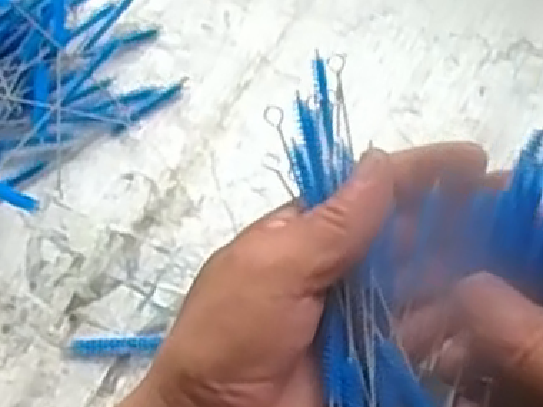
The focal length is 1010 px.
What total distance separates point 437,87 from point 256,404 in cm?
22.1

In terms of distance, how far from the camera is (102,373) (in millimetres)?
433

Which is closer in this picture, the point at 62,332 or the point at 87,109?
the point at 62,332

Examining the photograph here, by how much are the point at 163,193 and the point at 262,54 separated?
0.097 meters

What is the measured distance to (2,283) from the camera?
1.502 feet

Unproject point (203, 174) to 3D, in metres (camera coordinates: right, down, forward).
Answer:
(-0.033, -0.014, 0.485)

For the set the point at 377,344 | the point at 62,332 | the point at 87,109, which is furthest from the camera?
the point at 87,109

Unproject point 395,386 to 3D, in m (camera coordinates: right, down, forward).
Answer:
(0.044, 0.065, 0.370)

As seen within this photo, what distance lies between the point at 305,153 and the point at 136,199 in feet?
0.395

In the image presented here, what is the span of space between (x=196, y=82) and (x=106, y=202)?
0.271 ft

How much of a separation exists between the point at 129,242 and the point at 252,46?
5.13 inches

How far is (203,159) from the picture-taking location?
49.0 cm

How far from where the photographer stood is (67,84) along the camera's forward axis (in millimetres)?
494

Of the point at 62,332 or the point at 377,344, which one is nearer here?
the point at 377,344

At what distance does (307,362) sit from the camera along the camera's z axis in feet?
1.205

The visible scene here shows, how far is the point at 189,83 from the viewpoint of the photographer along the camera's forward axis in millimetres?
516

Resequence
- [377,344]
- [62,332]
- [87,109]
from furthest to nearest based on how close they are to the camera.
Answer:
[87,109]
[62,332]
[377,344]

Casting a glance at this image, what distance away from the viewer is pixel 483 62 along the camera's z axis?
0.518m

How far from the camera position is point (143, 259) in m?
0.462

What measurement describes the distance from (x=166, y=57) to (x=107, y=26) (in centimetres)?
3.5

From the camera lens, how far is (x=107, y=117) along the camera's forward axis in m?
0.502

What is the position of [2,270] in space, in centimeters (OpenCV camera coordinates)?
(-12.2, 3.0, 46.1)
